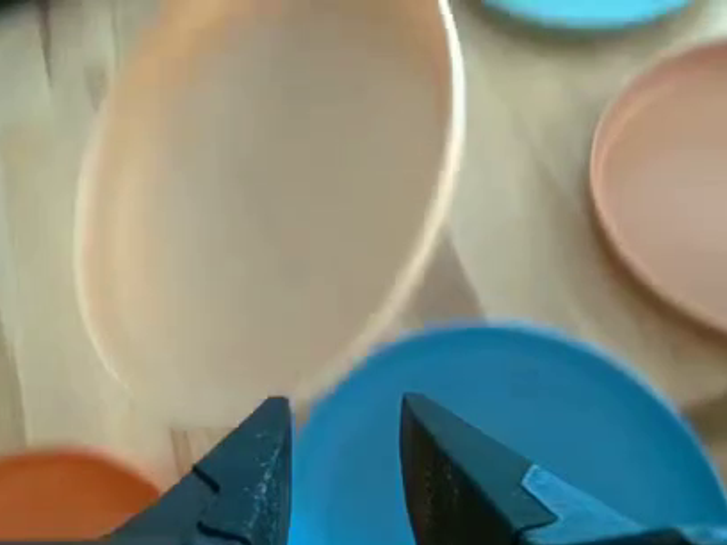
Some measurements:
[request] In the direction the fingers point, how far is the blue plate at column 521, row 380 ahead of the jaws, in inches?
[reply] 6.4 in.
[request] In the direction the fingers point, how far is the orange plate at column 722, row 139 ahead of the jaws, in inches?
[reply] 10.0 in.
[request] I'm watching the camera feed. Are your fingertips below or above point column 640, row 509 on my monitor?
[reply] Above.
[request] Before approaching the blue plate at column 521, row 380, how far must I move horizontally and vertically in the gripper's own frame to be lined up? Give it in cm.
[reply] 10.2 cm to the right, 7.2 cm down.
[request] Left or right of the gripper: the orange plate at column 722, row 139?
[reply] Right.
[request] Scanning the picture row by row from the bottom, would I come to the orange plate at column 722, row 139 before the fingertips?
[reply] No.
